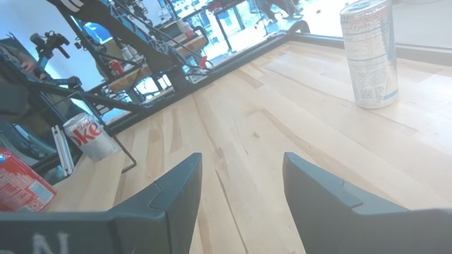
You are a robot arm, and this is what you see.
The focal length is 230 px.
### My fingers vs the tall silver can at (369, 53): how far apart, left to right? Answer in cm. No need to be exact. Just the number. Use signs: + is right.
16

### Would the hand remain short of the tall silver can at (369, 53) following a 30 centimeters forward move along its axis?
no

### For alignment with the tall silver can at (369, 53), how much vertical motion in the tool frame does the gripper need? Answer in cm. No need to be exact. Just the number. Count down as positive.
-4

